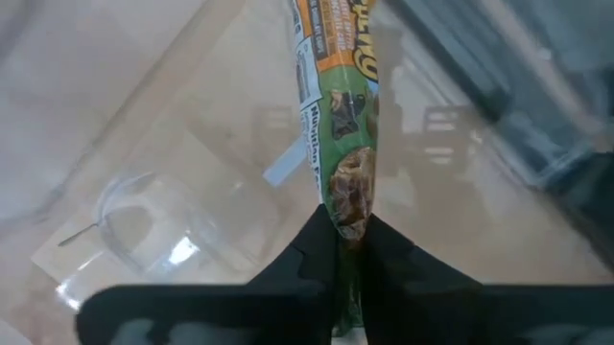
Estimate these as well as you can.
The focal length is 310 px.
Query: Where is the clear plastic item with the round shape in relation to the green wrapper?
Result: To the left of it
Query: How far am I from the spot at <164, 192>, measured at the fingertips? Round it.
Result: Approximately 10 cm.
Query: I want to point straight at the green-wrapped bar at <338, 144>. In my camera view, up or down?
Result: Up.
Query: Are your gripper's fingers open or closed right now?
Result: They are closed on an object.
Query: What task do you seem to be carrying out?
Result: You seem to be picking up or moving a wrapped snack bar.
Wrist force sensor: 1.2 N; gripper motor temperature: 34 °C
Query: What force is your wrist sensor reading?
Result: 1.2 N
